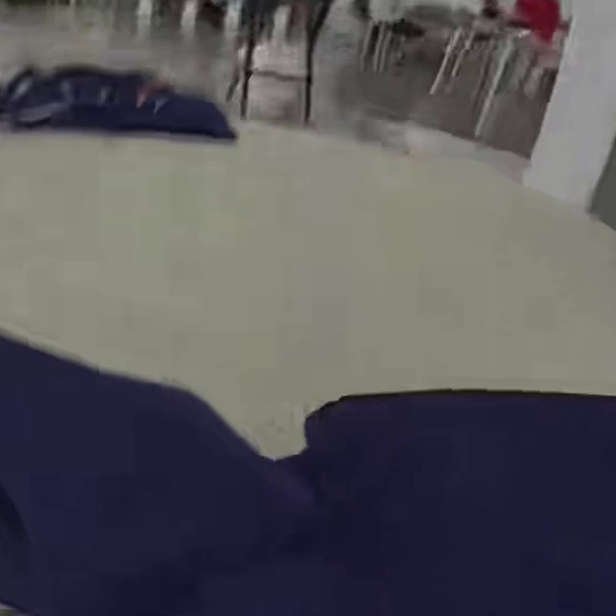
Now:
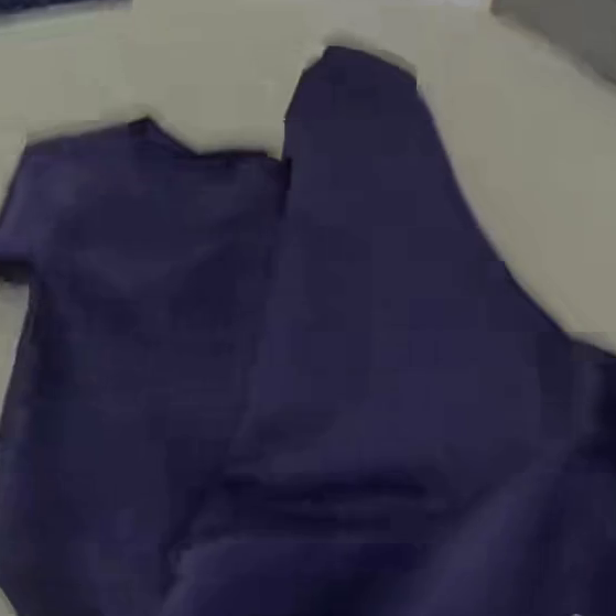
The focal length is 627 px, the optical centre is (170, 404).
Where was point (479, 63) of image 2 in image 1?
[556, 264]
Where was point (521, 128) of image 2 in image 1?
[574, 339]
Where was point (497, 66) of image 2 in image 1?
[573, 270]
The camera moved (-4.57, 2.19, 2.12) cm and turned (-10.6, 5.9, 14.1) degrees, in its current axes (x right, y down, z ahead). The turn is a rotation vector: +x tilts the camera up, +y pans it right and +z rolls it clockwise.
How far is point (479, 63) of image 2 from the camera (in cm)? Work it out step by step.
In image 1: (556, 264)
Lens distortion: too large to triangulate
Depth ≈ 66.3 cm
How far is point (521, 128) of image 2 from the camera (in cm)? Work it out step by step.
In image 1: (574, 339)
Lens distortion: too large to triangulate
Depth ≈ 53.3 cm
